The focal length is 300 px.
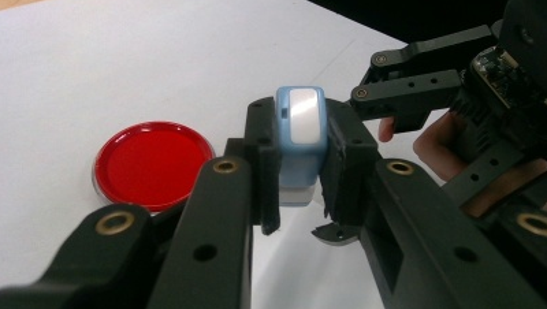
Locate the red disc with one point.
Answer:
(151, 164)

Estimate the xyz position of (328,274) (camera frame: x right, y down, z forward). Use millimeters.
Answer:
(35, 76, 189)

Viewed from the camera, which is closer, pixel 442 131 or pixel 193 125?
pixel 442 131

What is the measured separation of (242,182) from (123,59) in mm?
273

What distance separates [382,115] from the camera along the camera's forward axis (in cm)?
15.3

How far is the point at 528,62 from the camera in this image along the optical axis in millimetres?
121

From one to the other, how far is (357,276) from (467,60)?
5.54 inches

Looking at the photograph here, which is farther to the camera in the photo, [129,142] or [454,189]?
[129,142]

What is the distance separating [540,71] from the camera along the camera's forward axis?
117 millimetres

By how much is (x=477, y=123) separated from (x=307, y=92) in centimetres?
9.0

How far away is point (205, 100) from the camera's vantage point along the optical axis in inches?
10.75

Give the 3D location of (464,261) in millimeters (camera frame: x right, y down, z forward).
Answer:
(33, 19, 51)

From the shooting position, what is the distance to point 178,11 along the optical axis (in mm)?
368

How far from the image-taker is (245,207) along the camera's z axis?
66 millimetres

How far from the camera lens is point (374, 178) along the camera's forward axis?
80 mm

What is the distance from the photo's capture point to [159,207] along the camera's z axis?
0.181 meters

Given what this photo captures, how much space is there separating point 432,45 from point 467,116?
1.54 inches

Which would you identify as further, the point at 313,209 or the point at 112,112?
the point at 112,112
